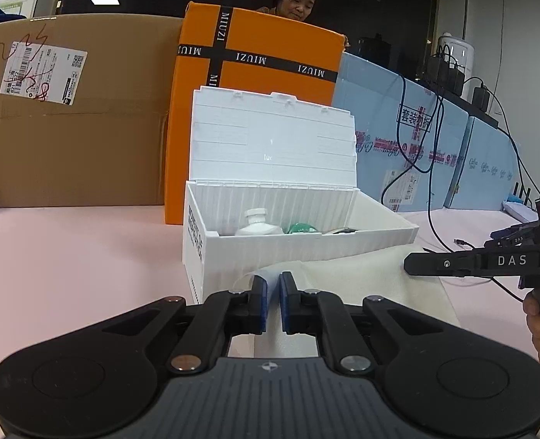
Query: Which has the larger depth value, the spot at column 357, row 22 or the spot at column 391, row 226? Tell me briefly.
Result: The spot at column 357, row 22 is farther.
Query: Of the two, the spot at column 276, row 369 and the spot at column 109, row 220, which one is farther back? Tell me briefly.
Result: The spot at column 109, row 220 is more distant.
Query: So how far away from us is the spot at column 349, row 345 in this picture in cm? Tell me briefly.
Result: The spot at column 349, row 345 sits about 6.8 cm away.
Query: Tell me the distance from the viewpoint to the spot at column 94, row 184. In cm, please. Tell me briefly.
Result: Looks like 37.2 cm.
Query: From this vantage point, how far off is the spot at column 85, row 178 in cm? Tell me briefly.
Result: It's about 36.2 cm away.
